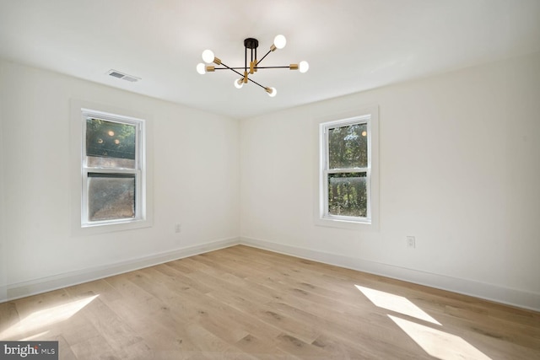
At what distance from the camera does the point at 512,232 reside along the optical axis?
260 cm

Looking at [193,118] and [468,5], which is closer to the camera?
[468,5]

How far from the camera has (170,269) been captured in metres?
3.62

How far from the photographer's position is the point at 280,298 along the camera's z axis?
2695 millimetres

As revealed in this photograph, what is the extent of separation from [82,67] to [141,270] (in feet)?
8.52

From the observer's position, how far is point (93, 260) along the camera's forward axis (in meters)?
3.26

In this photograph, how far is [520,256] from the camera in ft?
8.41

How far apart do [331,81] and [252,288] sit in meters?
2.66

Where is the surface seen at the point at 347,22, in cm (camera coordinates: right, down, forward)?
(62, -126, 208)

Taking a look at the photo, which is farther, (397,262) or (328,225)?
(328,225)

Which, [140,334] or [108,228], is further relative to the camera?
[108,228]

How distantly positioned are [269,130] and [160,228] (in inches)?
96.5

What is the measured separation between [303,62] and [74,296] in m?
3.29

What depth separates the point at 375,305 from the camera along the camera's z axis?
2.55m

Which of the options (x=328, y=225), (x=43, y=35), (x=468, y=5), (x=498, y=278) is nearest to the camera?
(x=468, y=5)

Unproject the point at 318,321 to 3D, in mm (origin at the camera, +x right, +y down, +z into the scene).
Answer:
(419, 1225, 2254)

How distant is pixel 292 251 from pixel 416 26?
3397 mm

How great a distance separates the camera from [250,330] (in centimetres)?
212

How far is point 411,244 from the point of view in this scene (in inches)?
126

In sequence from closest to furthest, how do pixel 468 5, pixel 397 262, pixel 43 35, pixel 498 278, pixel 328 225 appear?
pixel 468 5, pixel 43 35, pixel 498 278, pixel 397 262, pixel 328 225

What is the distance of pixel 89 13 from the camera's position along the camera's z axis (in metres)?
1.96

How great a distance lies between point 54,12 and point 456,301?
4.36 m

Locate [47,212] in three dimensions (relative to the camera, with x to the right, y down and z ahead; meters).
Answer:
(-2.49, 0.36, 2.93)
